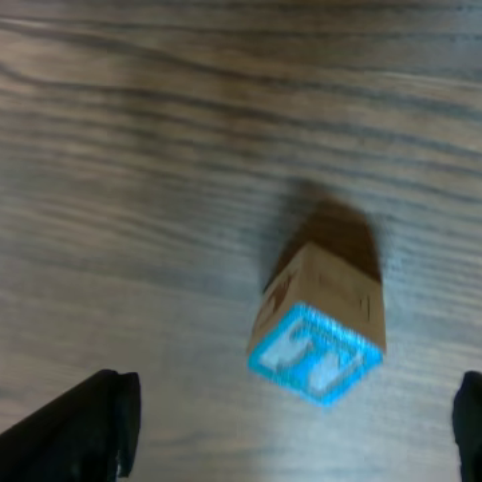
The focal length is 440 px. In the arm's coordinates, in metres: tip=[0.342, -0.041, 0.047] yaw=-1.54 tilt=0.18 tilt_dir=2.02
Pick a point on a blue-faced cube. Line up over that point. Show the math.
Blue-faced cube: pixel (319, 332)
Where the gripper would land: (290, 328)
Gap right in the image ~ 0.007 m
Gap up in the image ~ -0.001 m
Image right, in the arm's axes = (cos(yaw), sin(yaw)) = (cos(-1.54), sin(-1.54)) = (0.031, -1.000)
Image up, in the arm's axes = (-sin(yaw), cos(yaw)) = (1.000, 0.031)
Move = gap right * image right + gap up * image up = 0.007 * (0.031, -1.000) + (-0.001) * (1.000, 0.031) = (-0.001, -0.007) m
Goal = tip + move = (0.342, -0.041) + (-0.001, -0.007) = (0.341, -0.048) m
Length of the move = sqrt((-0.001)**2 + (-0.007)**2) = 0.007 m
Lined up to begin with (within 0.02 m)? 0.007 < 0.02, so yes
